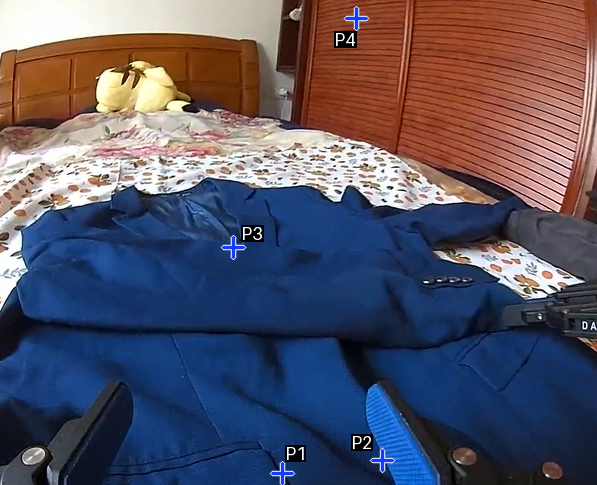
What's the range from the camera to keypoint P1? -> 12.8 centimetres
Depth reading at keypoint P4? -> 127.0 centimetres
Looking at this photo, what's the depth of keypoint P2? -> 13.9 centimetres
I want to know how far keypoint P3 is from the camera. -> 32.4 centimetres
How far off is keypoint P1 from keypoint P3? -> 22.7 centimetres
